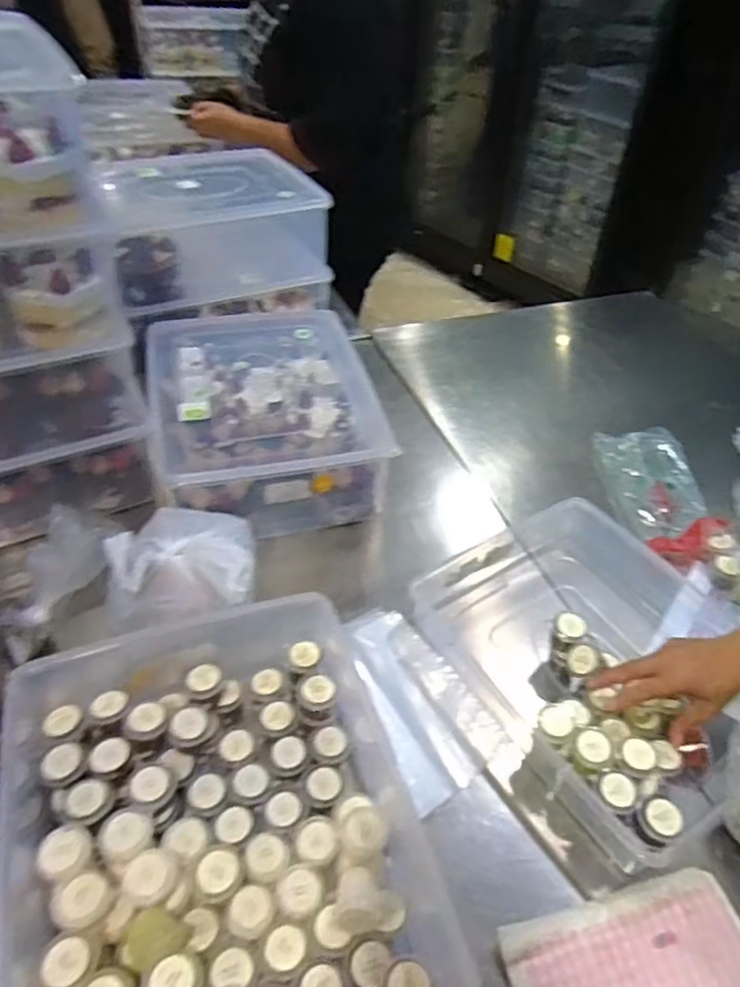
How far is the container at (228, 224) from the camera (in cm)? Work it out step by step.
Edge pixels: (104, 201), (330, 201)
True size ≈ 38.6 cm
Apparent size = 330 − 104 = 226 px
Focal length ≈ 670 px
Distance from the camera = focal length × true size ÷ apparent size = 670 × 38.6 ÷ 226 = 114.4 cm
